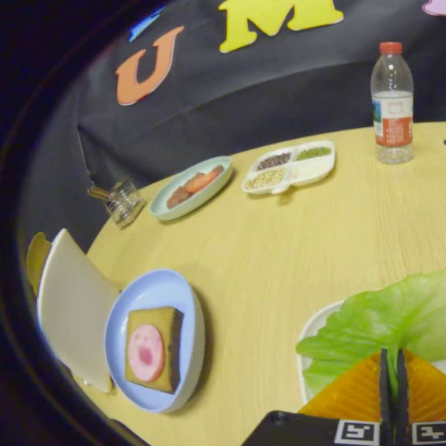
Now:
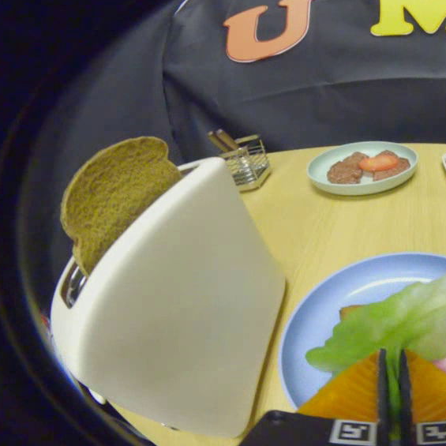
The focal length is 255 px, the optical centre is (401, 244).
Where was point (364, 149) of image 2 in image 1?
[202, 168]
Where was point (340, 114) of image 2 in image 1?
[204, 133]
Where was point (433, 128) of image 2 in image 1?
[284, 125]
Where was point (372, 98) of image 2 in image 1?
[226, 111]
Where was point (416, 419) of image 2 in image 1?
on the gripper
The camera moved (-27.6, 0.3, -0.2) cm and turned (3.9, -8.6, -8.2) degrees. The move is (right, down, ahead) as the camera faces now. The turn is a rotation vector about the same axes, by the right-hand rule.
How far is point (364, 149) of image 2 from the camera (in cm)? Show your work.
Match in image 1: (202, 168)
Lens distortion: too large to triangulate
Depth: about 50.8 cm
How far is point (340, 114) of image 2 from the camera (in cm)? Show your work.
Match in image 1: (204, 133)
Lens distortion: too large to triangulate
Depth: about 61.6 cm
